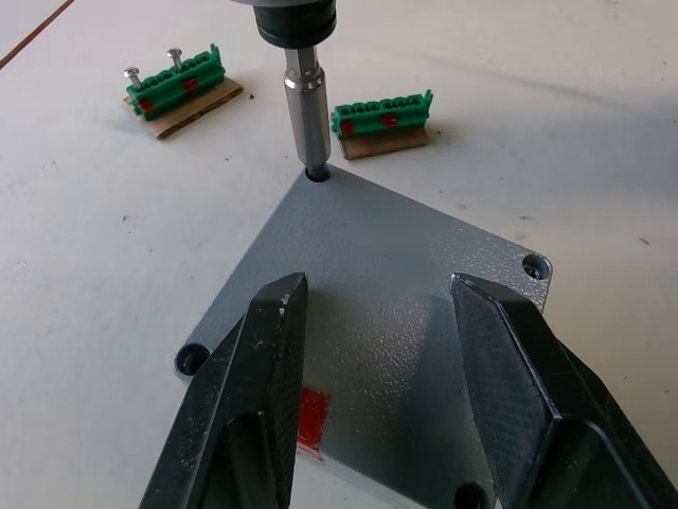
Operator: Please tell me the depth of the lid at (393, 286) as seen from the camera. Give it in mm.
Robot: Around 107 mm.
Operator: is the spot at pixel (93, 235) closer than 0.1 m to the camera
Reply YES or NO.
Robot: NO
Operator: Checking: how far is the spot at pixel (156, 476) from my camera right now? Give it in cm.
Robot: Depth: 5.2 cm.
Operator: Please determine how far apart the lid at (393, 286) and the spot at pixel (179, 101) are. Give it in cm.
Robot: roughly 15.5 cm
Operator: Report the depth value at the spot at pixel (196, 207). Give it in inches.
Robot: 7.0 in.
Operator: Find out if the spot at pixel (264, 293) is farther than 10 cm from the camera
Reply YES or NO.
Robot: NO
